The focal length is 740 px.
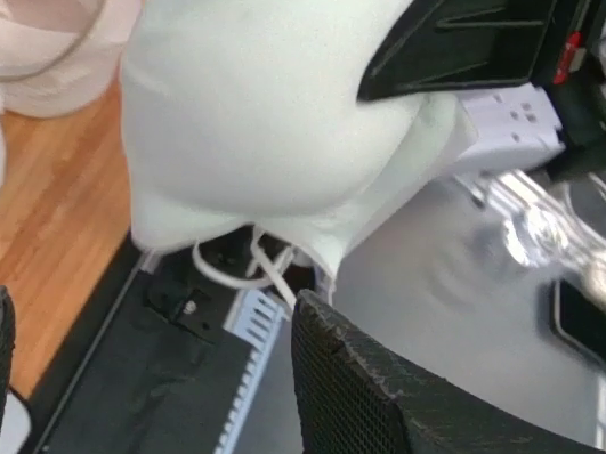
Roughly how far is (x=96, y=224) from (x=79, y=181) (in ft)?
0.125

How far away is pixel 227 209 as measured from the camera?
28.2cm

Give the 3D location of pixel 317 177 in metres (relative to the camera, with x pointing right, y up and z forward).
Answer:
(0.004, 0.017, 0.264)

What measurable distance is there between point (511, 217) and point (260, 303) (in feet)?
1.238

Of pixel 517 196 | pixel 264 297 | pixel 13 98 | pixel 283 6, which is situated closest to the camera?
pixel 283 6

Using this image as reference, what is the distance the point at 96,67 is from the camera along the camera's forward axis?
0.584 meters

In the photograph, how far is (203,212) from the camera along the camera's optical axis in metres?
0.285

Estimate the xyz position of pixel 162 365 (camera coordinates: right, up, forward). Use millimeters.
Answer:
(-107, -105, 556)

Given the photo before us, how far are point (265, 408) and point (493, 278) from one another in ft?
1.141

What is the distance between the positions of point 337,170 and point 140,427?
13.19 inches

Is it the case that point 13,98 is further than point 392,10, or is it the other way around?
point 13,98

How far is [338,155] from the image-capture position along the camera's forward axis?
0.260 metres

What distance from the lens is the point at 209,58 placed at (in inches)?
9.56

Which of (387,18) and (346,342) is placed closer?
(346,342)

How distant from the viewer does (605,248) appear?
96.7 cm

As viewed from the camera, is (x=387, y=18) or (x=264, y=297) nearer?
(x=387, y=18)

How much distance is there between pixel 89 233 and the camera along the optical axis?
22.23 inches

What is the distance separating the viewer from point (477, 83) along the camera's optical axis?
0.936ft

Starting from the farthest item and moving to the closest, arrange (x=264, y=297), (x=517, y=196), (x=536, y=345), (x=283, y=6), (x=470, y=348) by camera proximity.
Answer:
1. (x=517, y=196)
2. (x=536, y=345)
3. (x=470, y=348)
4. (x=264, y=297)
5. (x=283, y=6)

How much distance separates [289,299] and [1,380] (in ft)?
1.648

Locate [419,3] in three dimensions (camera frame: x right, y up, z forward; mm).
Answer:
(37, 73, 254)

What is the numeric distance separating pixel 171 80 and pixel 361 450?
176mm

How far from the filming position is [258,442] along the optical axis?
0.583 m
